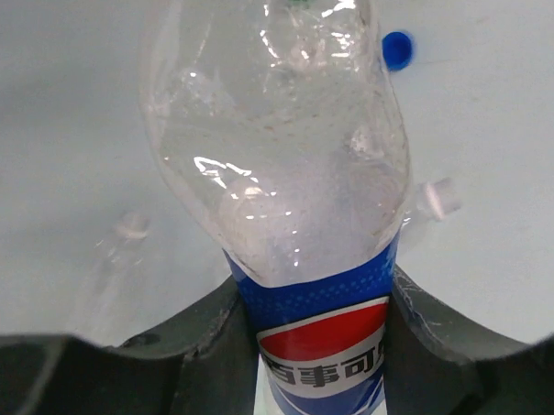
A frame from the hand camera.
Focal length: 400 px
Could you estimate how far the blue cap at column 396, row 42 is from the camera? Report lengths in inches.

13.5

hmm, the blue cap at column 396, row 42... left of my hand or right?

right

